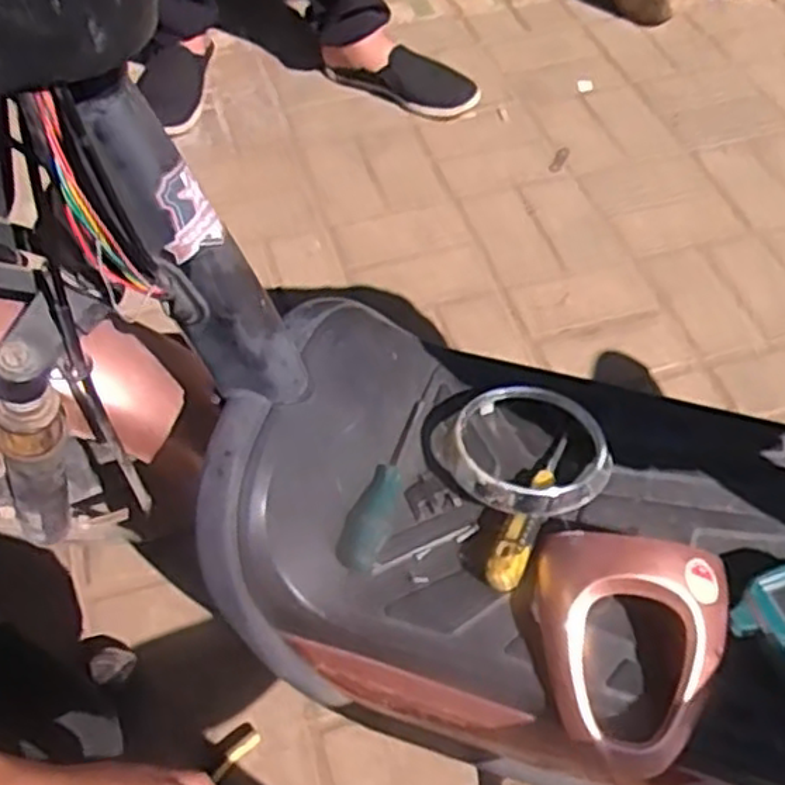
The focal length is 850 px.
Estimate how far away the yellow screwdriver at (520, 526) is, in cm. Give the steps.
Edges: (563, 435), (500, 592)
Physical span across the line of sight ≈ 11.6 cm
Apparent span = √((563 - 500)² + (592 - 435)²) = 169 px
Distance from the camera = focal length · physical span / apparent span = 850 · 11.6 / 169 = 58.3 cm
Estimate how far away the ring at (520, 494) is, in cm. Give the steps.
Edges: (451, 455), (611, 455)
Physical span across the line of sight ≈ 11.3 cm
Apparent span = 611 - 451 = 160 px
Distance from the camera = focal length · physical span / apparent span = 850 · 11.3 / 160 = 60.0 cm
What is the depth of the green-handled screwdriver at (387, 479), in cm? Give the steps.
Edges: (426, 394), (342, 565)
Physical span across the line of sight ≈ 13.8 cm
Apparent span = √((426 - 342)² + (565 - 394)²) = 191 px
Distance from the camera = focal length · physical span / apparent span = 850 · 13.8 / 191 = 61.4 cm
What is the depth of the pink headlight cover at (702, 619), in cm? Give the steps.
Edges: (630, 535), (630, 781)
Physical span across the line of sight ≈ 14.9 cm
Apparent span = 781 - 535 = 246 px
Distance from the camera = focal length · physical span / apparent span = 850 · 14.9 / 246 = 51.5 cm
